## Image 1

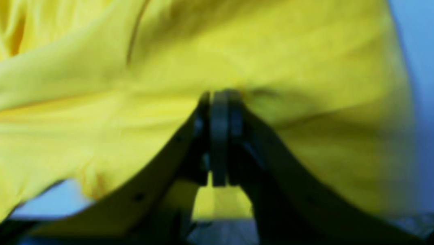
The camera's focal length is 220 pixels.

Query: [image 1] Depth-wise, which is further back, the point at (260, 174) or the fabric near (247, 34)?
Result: the fabric near (247, 34)
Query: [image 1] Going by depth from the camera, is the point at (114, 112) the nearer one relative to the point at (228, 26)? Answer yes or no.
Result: no
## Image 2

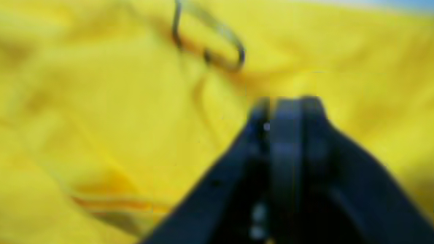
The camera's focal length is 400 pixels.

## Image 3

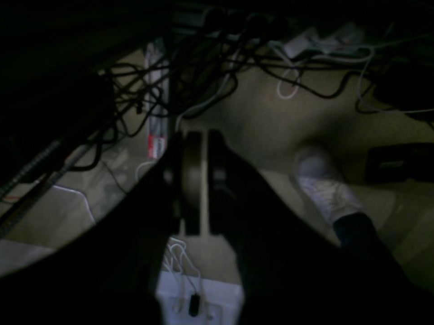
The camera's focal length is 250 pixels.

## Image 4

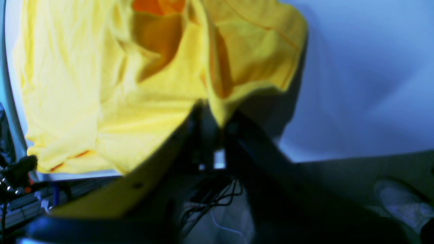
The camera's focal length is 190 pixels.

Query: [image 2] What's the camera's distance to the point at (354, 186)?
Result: around 0.077m
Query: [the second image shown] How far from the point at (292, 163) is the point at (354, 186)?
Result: around 0.015m
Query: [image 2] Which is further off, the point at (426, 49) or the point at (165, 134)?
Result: the point at (165, 134)
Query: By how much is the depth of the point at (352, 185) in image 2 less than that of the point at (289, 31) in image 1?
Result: 0.039m
